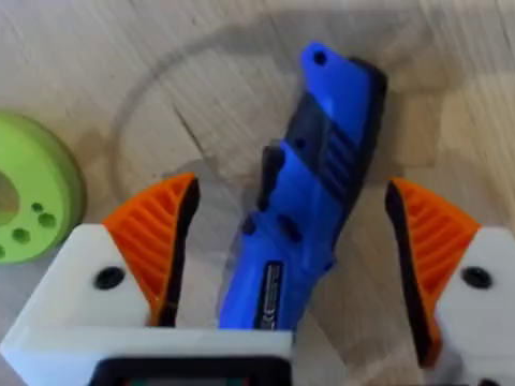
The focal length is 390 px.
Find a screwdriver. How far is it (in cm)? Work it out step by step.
Pixel: (308, 204)
Opposite edges: (262, 182), (350, 212)
Apparent size = sqrt((350 - 262)^2 + (212 - 182)^2) = 93 px
Real size: about 4.8 cm
Distance = focal length * real size / apparent size = 390 * 4.8 / 93 = 20.1 cm
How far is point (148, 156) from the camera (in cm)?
22.6
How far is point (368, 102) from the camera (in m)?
0.182
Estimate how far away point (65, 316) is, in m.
0.132
